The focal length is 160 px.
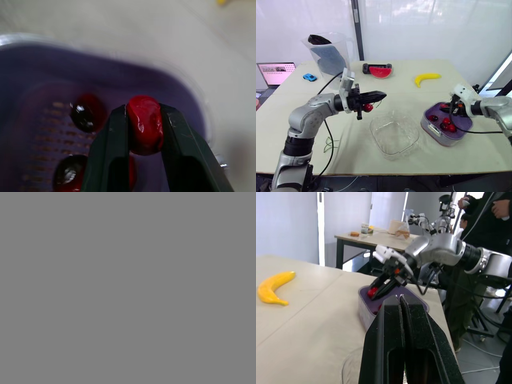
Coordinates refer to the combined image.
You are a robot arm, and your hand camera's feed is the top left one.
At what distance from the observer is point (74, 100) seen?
5.80 inches

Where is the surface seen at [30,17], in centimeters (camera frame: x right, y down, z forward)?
(-11.0, -8.9, 17.4)

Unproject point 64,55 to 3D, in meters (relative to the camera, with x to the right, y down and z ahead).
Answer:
(-0.043, -0.027, 0.103)

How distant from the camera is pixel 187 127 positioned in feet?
0.217

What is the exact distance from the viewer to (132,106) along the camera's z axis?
7.7 cm

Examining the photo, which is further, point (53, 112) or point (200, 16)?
point (200, 16)

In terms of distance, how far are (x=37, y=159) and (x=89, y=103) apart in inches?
2.67

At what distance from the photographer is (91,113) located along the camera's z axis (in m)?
0.134

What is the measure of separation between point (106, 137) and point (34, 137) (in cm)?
10.9

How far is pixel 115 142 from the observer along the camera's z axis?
0.200ft

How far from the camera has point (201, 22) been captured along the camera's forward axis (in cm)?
20.5

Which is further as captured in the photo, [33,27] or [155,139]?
[33,27]

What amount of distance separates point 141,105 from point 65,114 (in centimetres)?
9.6

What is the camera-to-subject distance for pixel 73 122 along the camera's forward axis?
13.9cm

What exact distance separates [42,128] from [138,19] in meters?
0.163

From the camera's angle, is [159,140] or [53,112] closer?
[159,140]

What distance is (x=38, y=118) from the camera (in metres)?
0.144
